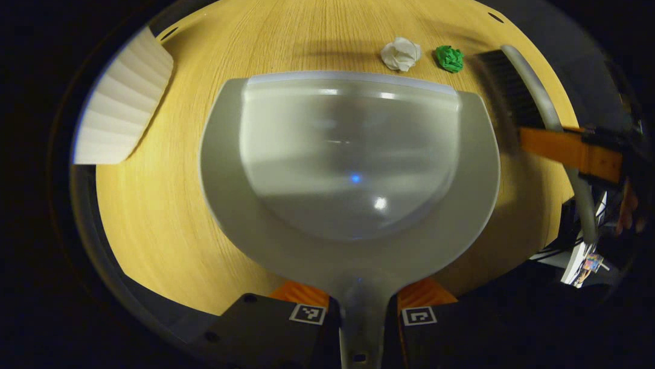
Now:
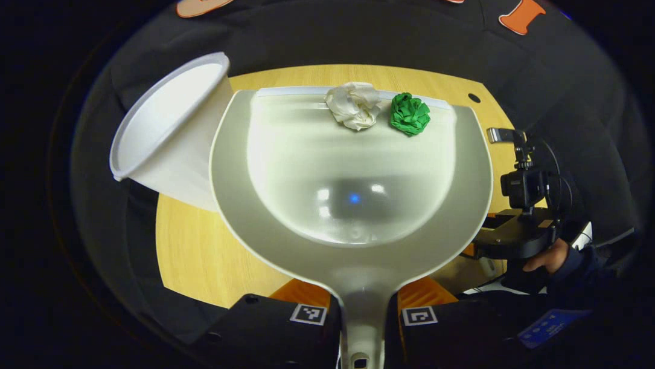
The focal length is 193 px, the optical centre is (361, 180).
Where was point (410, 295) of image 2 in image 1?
on the gripper
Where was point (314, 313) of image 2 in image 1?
on the gripper
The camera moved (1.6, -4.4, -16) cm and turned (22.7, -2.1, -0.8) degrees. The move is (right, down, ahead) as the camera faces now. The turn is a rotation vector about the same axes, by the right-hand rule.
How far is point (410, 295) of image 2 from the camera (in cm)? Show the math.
In image 1: it moves with the camera, so can't triangulate
Depth ≈ 8.4 cm
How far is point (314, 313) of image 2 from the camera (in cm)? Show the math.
In image 1: it moves with the camera, so can't triangulate
Depth ≈ 6.5 cm
